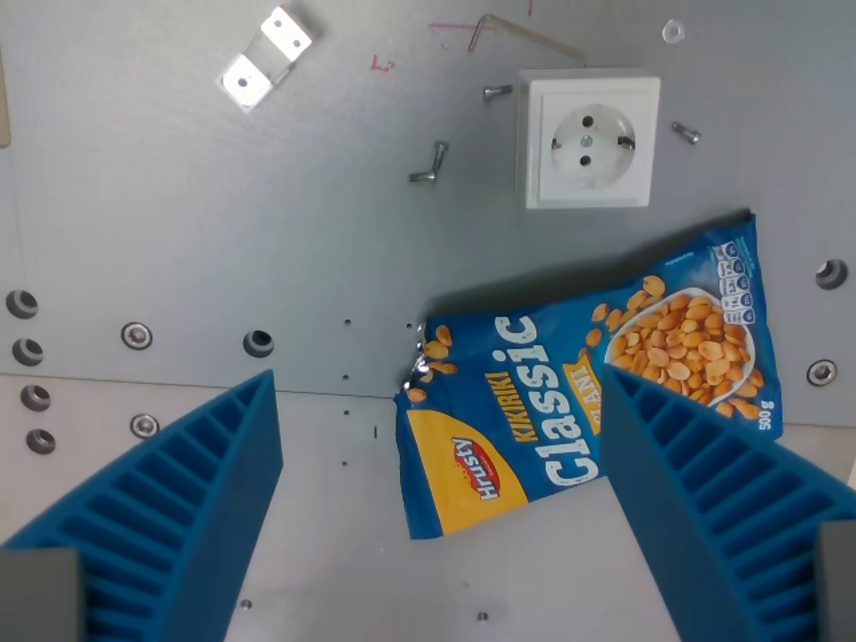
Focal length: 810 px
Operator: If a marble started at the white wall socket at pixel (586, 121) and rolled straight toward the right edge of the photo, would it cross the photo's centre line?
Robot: No
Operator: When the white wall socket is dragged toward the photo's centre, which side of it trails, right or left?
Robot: Right
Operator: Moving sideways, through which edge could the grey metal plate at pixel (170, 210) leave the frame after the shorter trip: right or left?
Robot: Left
